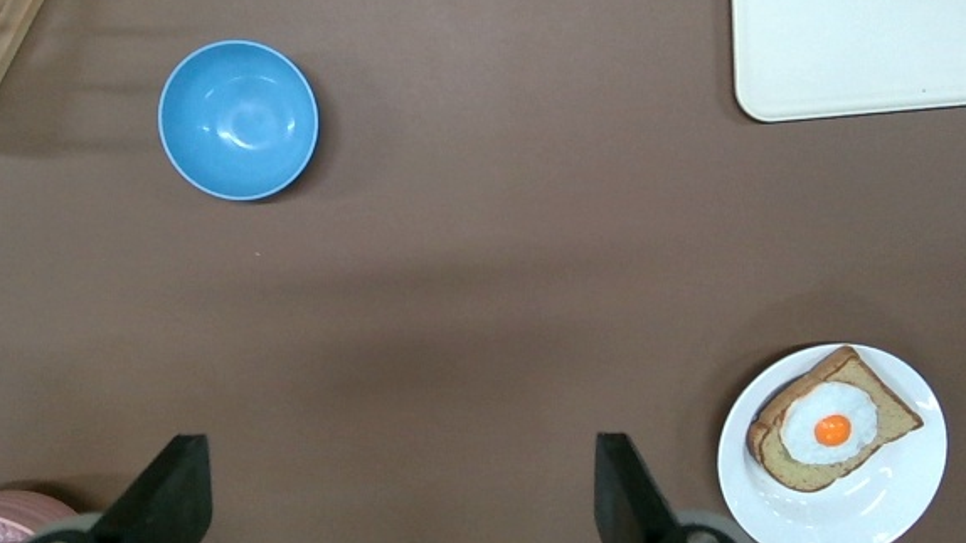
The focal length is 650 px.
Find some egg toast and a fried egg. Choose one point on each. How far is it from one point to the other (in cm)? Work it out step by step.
Egg toast: pixel (842, 365), depth: about 59.6 cm
Fried egg: pixel (828, 427), depth: about 60.5 cm
Offset in the image plane: about 6.1 cm
Depth offset = 60.5 - 59.6 = 0.9 cm
Total distance = sqrt(offset in the image plane^2 + depth offset^2) = sqrt(6.1^2 + 0.9^2) = 6.2 cm
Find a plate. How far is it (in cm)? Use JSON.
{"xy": [865, 511], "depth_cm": 64.4}
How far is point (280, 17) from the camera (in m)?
0.592
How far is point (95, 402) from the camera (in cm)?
62.9
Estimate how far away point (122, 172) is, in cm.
60.4
